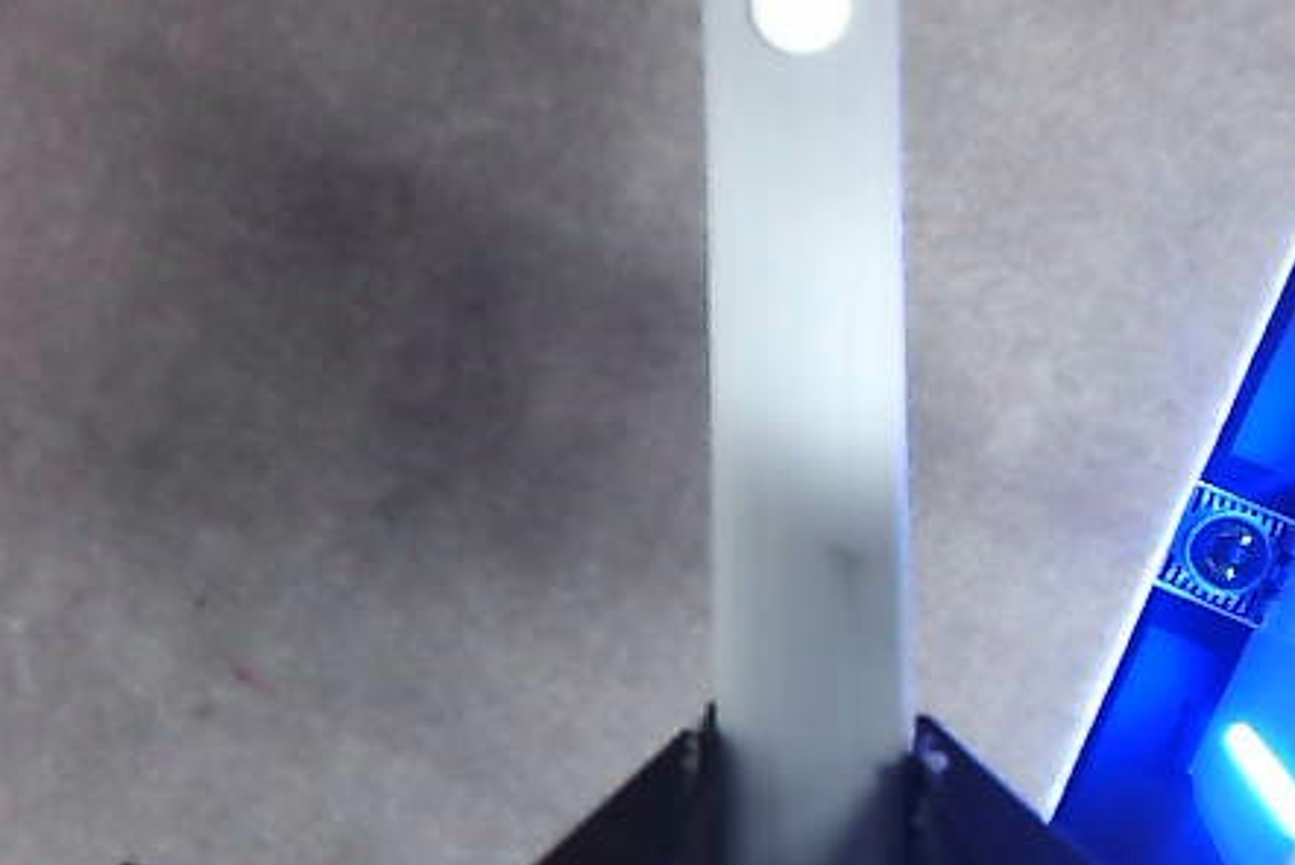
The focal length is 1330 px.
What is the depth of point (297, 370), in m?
0.249
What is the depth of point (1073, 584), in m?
0.242
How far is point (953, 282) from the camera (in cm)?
24.3
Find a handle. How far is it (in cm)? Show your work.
Location: (807, 376)
Opposite edges: (712, 495), (906, 489)
Size in the image = √((906 − 712)² + (495 − 489)²) = 194 px
Actual size ≈ 1.7 cm
Depth = focal length × actual size ÷ size in the image = 1330 × 1.7 ÷ 194 = 11.7 cm
